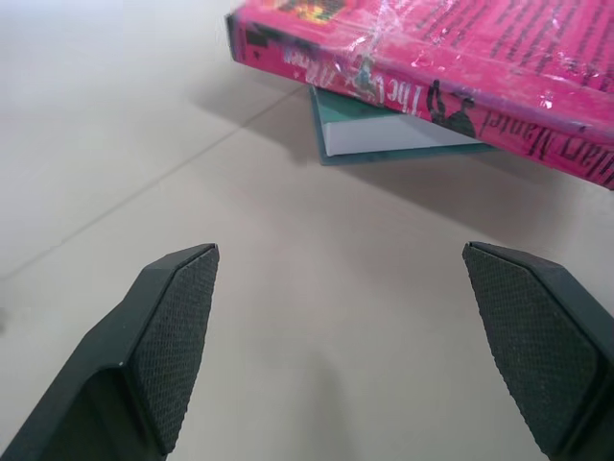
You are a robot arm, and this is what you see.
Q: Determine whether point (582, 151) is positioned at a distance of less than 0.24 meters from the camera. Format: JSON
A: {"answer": true}
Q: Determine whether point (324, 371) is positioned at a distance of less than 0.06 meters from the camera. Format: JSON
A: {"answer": false}
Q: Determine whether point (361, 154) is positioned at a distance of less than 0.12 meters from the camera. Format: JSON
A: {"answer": false}
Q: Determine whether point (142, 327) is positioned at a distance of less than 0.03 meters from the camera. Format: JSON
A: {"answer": false}
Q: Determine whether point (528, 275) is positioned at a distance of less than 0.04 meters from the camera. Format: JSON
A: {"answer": false}
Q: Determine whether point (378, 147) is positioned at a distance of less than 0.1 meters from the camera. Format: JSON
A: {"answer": false}
